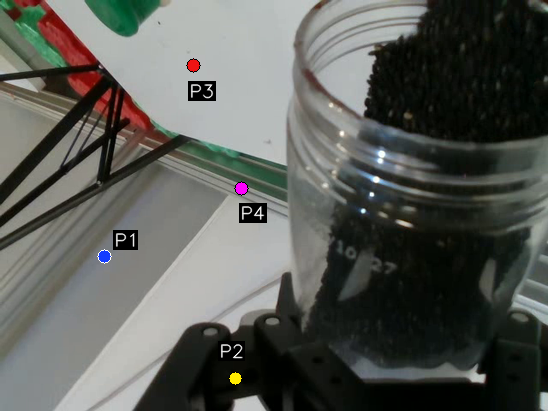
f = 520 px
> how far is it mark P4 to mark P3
337mm
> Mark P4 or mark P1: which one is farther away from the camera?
mark P1
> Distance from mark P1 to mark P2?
932mm
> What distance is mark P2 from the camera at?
128mm
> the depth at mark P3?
523mm
